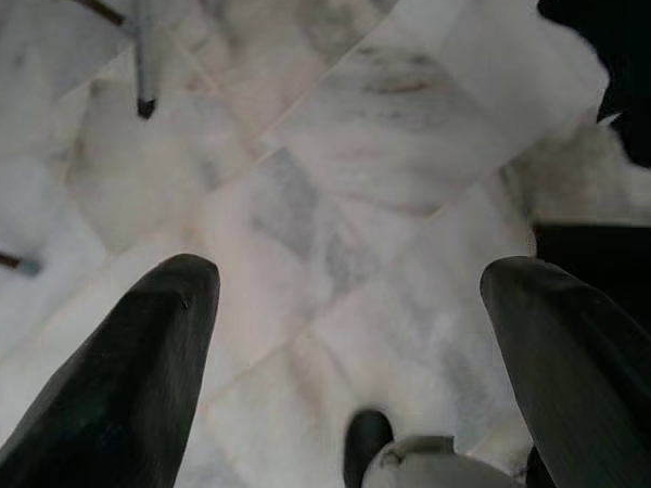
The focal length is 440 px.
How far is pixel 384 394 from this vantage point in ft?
2.129

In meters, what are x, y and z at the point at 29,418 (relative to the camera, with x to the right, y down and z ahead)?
(-0.037, 0.022, 0.055)

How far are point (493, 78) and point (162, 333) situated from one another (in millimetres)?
899

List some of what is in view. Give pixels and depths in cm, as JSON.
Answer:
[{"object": "marble floor", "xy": [330, 203], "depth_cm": 72.6}]

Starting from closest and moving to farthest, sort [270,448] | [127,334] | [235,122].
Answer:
1. [127,334]
2. [270,448]
3. [235,122]

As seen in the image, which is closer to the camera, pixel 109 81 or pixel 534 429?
pixel 534 429

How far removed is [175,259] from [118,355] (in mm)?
36

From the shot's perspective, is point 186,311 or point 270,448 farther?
point 270,448

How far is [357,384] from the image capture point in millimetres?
652

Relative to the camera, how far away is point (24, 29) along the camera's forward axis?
33.67 inches

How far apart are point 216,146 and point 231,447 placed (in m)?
0.483

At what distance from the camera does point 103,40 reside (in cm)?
84.2

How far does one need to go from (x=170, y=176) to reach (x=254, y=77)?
238 mm

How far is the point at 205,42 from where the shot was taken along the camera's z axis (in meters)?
0.830

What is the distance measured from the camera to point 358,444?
0.615 meters

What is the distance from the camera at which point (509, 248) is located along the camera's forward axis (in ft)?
2.316

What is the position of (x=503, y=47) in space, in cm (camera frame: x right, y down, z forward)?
(34.4, -38.0, 84.7)

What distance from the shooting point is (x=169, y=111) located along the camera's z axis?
31.13 inches
